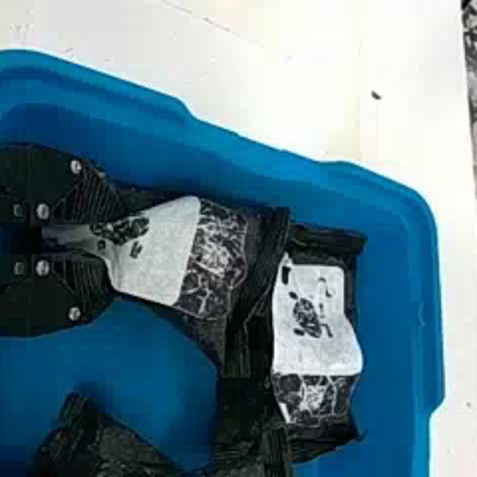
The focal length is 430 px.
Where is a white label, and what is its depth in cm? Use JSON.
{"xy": [317, 342], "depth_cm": 22.0}
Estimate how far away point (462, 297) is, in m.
0.367
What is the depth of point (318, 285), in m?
0.242
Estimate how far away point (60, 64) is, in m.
0.148
